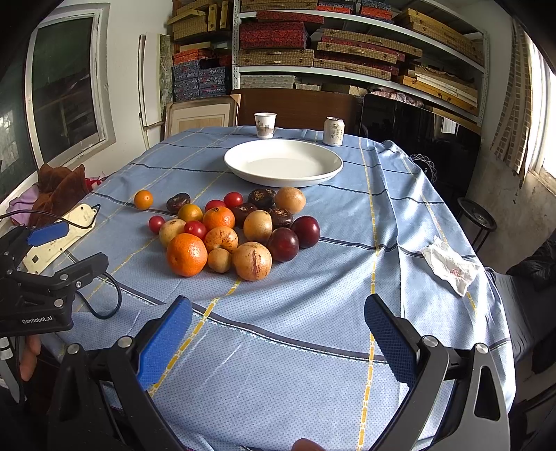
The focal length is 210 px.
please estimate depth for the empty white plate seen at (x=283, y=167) 46.6 cm
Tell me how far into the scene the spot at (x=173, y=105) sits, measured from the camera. 135.8 cm
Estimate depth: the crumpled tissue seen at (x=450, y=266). 24.1 cm
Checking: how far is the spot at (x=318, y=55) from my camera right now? 103.7 cm
